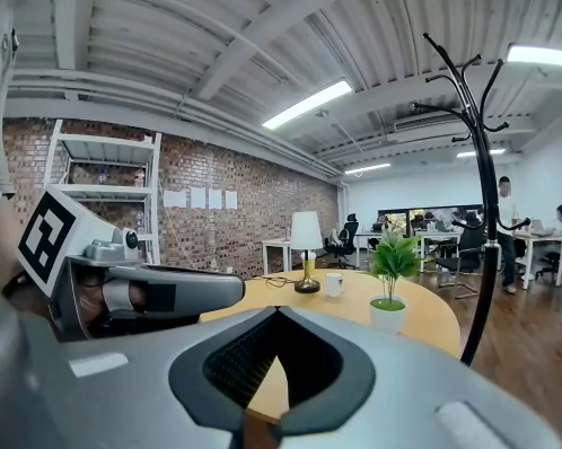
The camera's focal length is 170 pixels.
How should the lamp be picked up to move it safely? Hold it by its dark base or stem rather than the shade, and keep its cord from snagging.
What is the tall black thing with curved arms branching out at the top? It is a coat rack.
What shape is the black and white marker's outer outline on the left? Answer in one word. Square
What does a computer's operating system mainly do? Manages hardware and runs programs
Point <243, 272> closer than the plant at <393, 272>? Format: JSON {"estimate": false}
